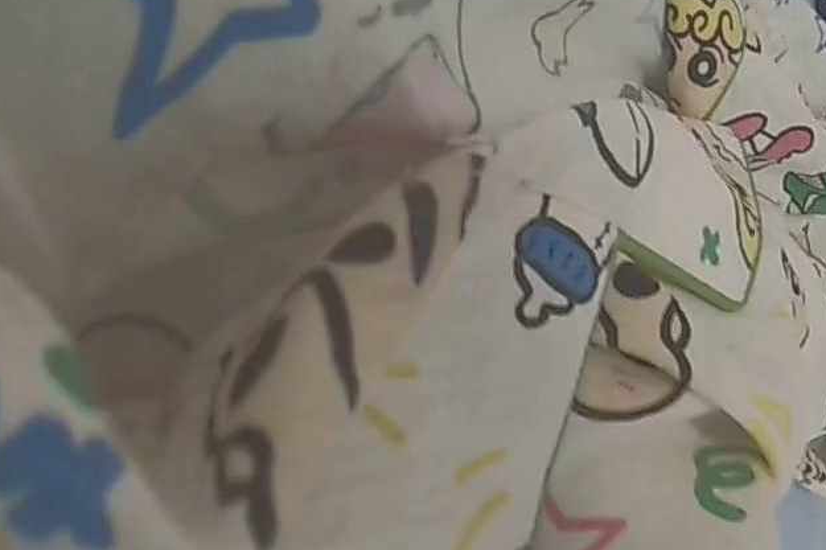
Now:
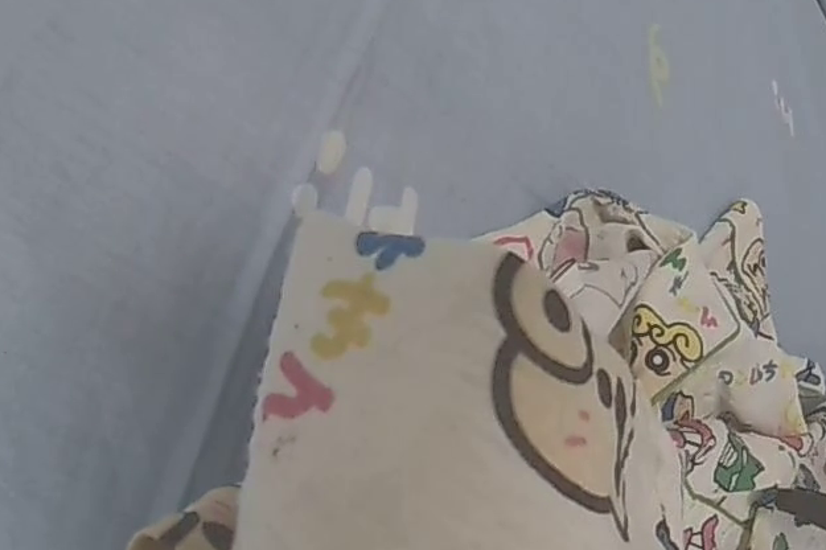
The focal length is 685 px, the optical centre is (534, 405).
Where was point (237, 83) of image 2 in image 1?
out of view
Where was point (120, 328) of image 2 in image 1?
out of view
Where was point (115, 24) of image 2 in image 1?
out of view
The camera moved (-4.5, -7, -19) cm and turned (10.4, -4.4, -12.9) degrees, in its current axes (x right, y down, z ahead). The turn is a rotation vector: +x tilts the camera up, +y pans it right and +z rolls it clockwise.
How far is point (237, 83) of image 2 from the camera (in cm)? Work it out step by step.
In image 1: out of view, so can't triangulate
Estimated depth ≈ 17.7 cm
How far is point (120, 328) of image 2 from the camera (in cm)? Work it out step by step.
In image 1: out of view, so can't triangulate
Estimated depth ≈ 15.5 cm
